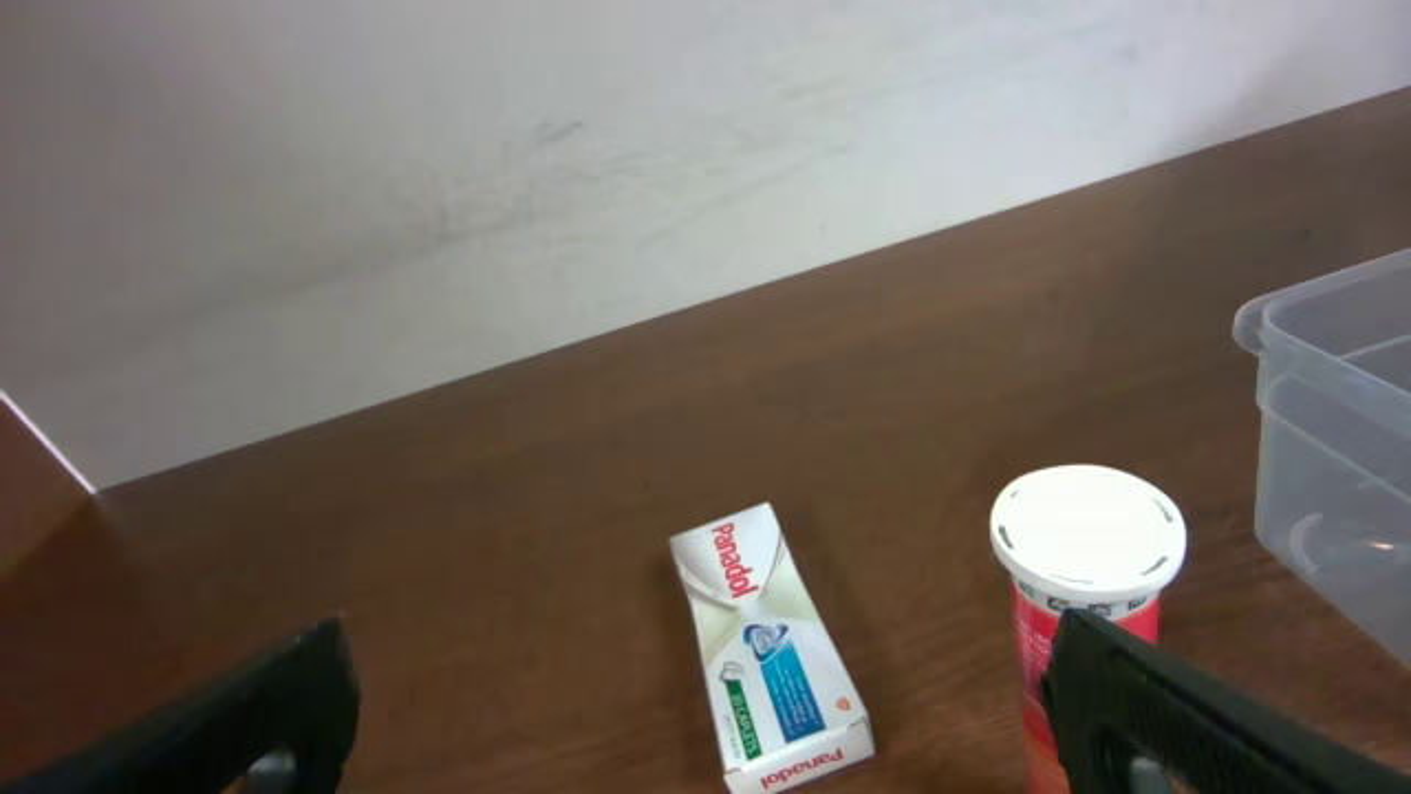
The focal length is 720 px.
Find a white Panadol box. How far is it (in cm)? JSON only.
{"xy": [785, 704], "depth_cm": 24.9}
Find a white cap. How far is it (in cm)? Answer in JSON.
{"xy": [1085, 521], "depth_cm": 14.5}
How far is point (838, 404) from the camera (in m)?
0.44
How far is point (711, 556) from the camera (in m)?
0.32
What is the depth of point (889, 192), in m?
0.60
